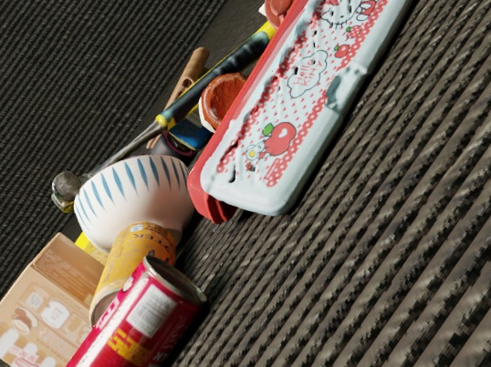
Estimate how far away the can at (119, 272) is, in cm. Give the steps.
Edges: (89, 306), (179, 237)
Real span ≈ 9.3 cm
Apparent span = √((179 - 89)² + (306 - 237)²) = 113 px
Focal length ≈ 840 px
Depth = focal length × real span / apparent span = 840 × 9.3 / 113 = 69.1 cm
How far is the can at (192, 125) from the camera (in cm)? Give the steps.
Edges: (197, 106), (167, 139)
Real span ≈ 5.9 cm
Apparent span = √((197 - 167)² + (139 - 106)²) = 45 px
Depth = focal length × real span / apparent span = 840 × 5.9 / 45 = 110.1 cm
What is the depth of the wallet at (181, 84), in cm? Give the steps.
Edges: (204, 47), (150, 149)
Real span ≈ 14.4 cm
Apparent span = √((204 - 150)² + (149 - 47)²) = 115 px
Depth = focal length × real span / apparent span = 840 × 14.4 / 115 = 105.2 cm
